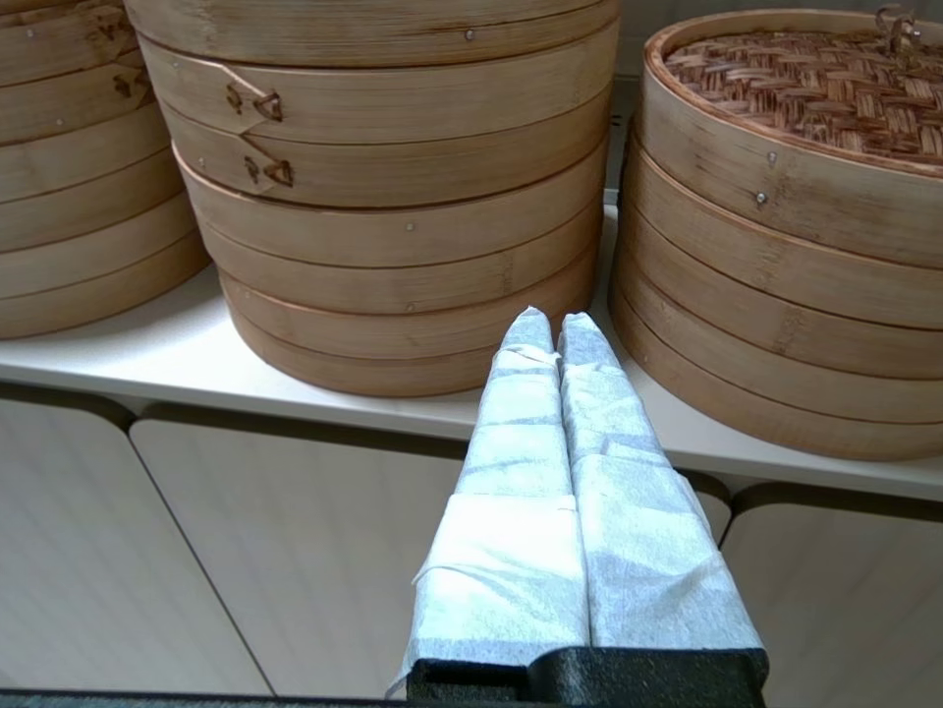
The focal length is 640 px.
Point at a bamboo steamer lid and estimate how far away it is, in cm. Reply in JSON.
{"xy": [303, 32], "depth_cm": 26.3}
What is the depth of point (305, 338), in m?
0.386
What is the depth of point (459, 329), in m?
0.376
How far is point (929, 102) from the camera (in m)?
0.319
